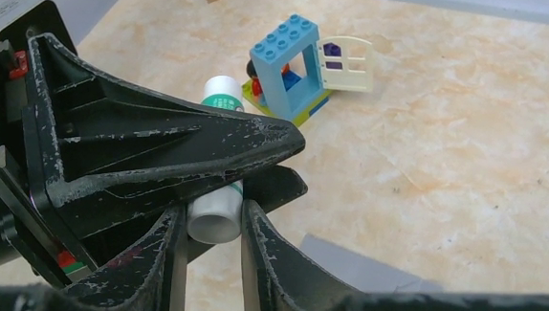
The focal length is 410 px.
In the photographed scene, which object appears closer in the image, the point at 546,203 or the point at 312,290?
the point at 312,290

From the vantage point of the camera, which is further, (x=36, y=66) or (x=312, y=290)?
(x=36, y=66)

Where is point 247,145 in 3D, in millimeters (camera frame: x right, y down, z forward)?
(-10, -3, 138)

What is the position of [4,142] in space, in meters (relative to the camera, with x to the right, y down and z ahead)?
(-0.084, -0.004, 0.120)

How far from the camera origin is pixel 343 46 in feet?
1.36

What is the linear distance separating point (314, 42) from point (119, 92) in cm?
29.7

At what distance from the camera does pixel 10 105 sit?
0.450 feet

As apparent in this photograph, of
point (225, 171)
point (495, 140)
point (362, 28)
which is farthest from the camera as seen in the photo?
point (362, 28)

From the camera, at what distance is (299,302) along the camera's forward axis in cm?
6.4

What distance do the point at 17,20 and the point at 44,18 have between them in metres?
0.01

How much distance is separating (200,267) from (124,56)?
366 millimetres

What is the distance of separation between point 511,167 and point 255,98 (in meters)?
0.28

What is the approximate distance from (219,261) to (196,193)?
0.30 metres

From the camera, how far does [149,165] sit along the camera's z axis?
0.436 feet

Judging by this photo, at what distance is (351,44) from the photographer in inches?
16.14

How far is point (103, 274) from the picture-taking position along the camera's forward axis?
80 millimetres

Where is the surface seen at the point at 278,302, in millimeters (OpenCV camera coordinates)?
(0, 24, 68)

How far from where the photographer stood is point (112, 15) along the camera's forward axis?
681mm

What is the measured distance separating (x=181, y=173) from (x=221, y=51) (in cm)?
48.4

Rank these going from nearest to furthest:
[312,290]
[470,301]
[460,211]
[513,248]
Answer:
[470,301] → [312,290] → [513,248] → [460,211]

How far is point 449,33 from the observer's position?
52.5cm

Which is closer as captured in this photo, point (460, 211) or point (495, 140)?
point (460, 211)

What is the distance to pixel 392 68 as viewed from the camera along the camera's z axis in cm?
51.3
